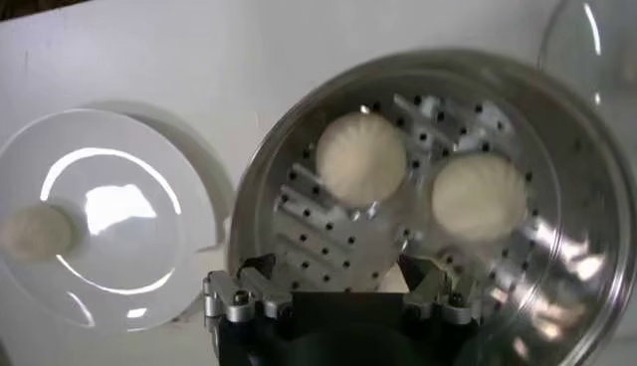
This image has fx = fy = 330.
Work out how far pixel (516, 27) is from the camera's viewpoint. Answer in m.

0.403 metres

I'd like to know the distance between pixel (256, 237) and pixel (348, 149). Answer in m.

0.119 metres

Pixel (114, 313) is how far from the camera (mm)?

482 millimetres

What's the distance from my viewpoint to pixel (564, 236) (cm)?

29.0 centimetres

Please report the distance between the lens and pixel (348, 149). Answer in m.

0.248 metres

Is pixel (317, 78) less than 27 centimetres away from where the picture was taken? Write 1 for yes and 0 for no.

0

